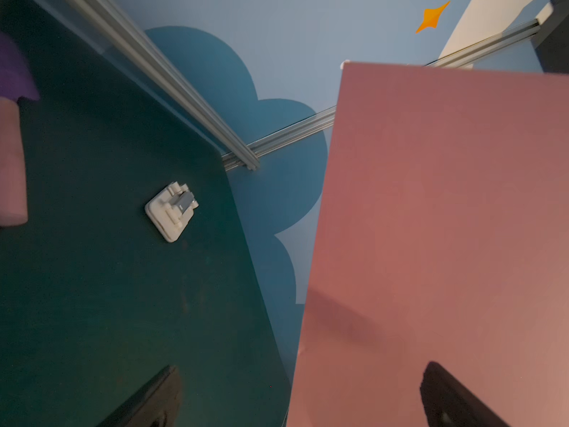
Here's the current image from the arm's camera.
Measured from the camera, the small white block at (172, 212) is 0.387 m away.
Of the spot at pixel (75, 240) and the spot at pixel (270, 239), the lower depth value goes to the spot at pixel (75, 240).
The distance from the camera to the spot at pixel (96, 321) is 0.250 m.
